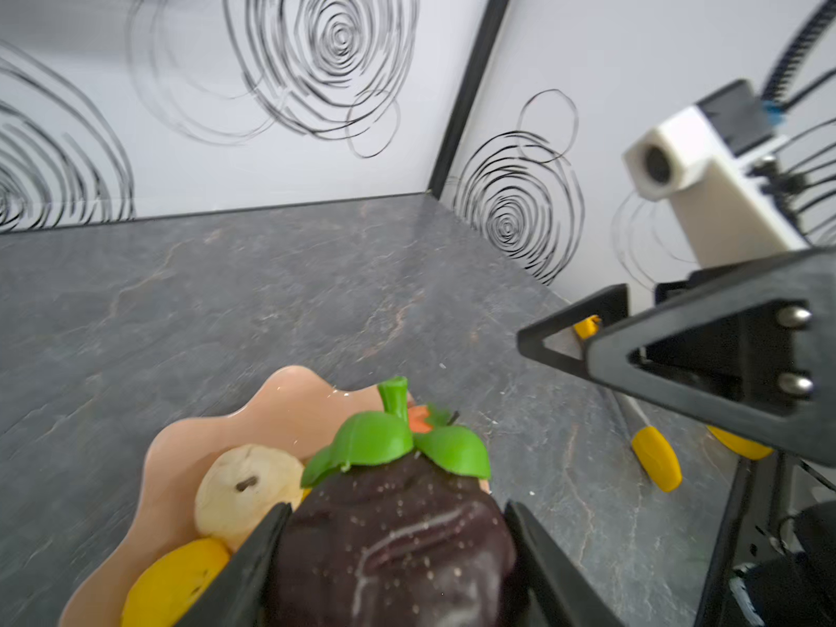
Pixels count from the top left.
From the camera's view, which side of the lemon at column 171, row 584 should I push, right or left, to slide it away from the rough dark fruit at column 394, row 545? Right.
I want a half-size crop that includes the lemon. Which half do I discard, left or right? Right.
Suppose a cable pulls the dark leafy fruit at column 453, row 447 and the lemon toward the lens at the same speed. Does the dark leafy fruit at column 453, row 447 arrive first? Yes.
